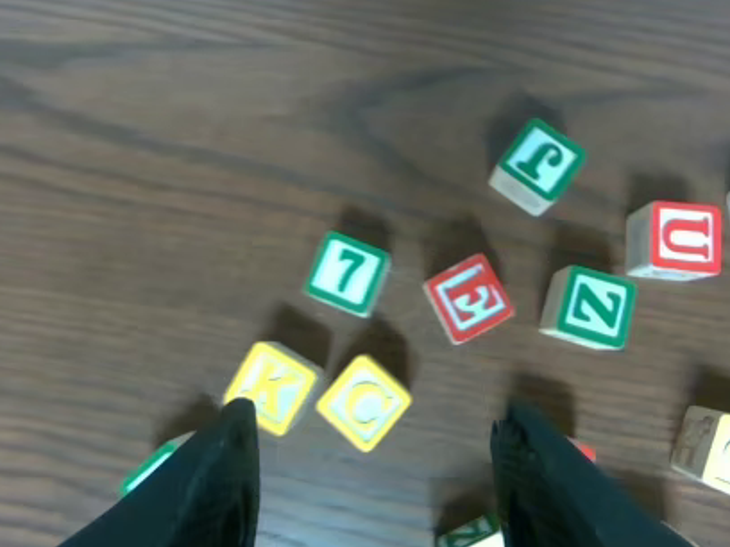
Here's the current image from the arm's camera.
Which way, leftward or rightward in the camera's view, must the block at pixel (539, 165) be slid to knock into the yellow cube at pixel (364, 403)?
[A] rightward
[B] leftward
B
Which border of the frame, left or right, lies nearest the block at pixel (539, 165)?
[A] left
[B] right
B
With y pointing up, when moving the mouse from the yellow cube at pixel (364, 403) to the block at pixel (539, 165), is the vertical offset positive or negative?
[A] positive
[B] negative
A
